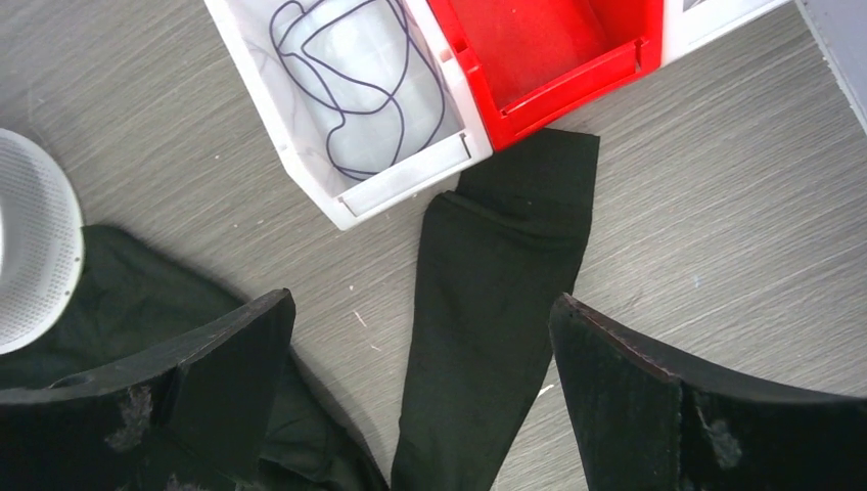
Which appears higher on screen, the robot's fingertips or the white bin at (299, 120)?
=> the white bin at (299, 120)
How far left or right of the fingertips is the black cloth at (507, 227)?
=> right: 0.061 metres
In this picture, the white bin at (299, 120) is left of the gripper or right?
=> left
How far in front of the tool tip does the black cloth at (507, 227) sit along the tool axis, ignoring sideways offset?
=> 0.138 metres
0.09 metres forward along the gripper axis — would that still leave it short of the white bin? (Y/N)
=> Y
